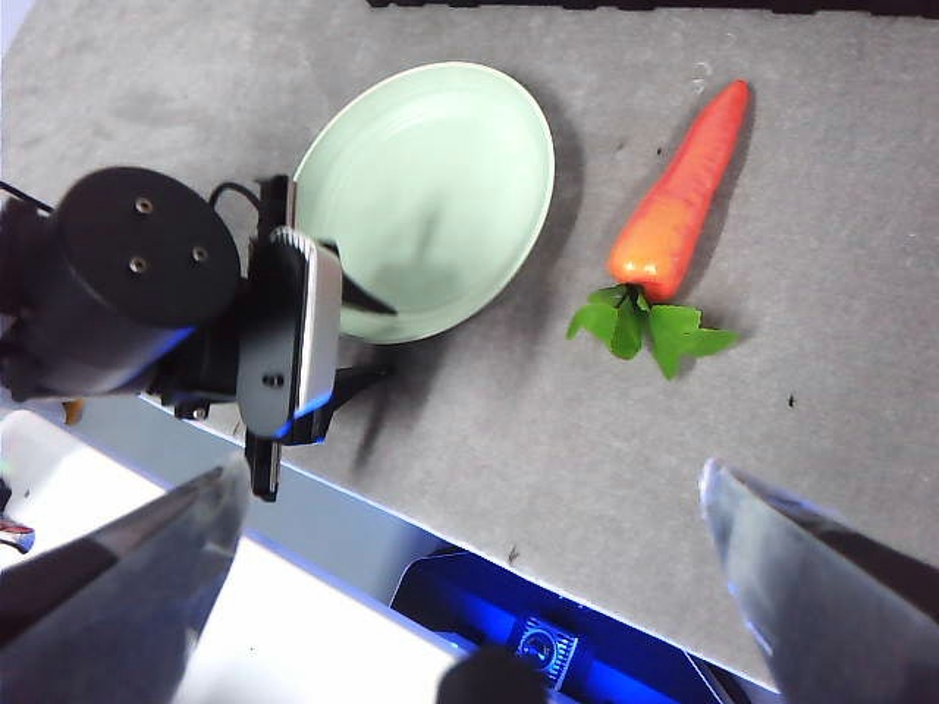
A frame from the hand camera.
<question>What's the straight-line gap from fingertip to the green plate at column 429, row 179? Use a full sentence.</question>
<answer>From the end effector fingertips to the green plate at column 429, row 179 it is 14.1 in.</answer>
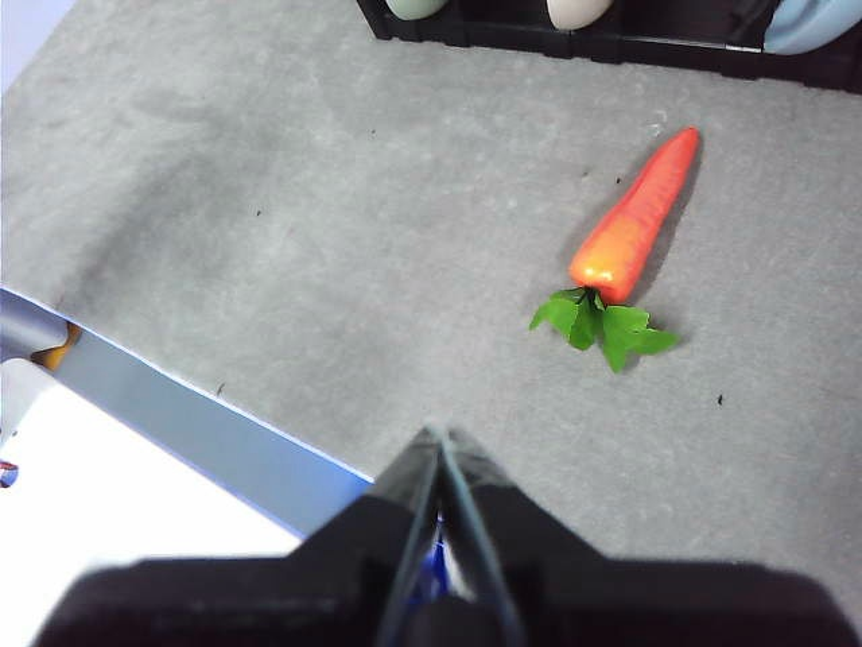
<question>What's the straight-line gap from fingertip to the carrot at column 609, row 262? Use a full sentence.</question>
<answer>From the end effector fingertips to the carrot at column 609, row 262 it is 10.2 in.</answer>
